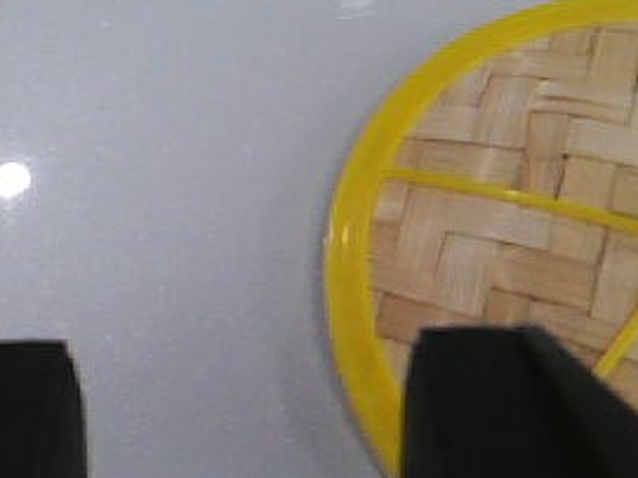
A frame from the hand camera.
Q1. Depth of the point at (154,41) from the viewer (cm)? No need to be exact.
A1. ~45 cm

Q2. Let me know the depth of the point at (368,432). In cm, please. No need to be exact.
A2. ~37 cm

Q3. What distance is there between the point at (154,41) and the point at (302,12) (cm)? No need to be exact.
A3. ~6 cm

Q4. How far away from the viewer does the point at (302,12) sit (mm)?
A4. ~455 mm

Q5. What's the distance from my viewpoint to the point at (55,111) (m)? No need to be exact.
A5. ~0.44 m

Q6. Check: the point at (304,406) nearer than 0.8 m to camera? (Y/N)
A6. Y

